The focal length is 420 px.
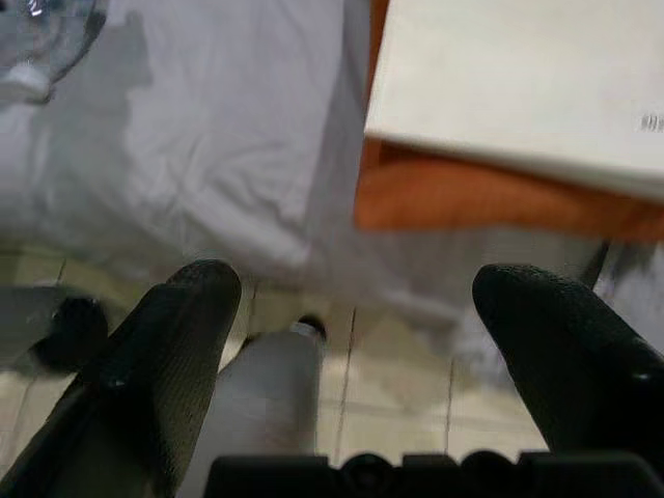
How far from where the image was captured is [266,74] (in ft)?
1.110

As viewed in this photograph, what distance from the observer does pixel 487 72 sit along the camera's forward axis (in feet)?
0.742

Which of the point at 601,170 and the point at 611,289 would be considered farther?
the point at 611,289

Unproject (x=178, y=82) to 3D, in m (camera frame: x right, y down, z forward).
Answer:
(-0.121, -0.129, 0.336)

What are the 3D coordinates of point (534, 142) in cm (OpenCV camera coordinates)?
(10.8, -5.4, 22.1)

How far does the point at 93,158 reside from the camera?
32.8 centimetres

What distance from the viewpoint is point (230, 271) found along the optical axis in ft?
0.350

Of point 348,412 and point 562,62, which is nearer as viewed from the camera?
point 562,62

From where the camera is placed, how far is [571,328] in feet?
0.231

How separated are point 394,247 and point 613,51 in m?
0.193

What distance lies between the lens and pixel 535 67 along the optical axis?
22.5 cm

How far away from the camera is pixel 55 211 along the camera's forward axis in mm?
353

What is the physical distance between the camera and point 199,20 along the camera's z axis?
34.4 centimetres

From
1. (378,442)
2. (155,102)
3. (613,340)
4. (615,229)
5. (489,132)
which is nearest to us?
(613,340)

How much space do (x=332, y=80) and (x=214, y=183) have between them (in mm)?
125

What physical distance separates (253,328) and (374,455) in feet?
2.353

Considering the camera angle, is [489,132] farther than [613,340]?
Yes

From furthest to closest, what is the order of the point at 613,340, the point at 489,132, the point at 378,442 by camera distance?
1. the point at 378,442
2. the point at 489,132
3. the point at 613,340

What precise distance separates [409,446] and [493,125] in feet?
2.122

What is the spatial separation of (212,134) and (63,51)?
5.29 inches

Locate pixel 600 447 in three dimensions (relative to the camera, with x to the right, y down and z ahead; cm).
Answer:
(4.2, 3.2, 6.6)

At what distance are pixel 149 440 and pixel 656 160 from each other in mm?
258

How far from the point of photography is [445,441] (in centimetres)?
72.1
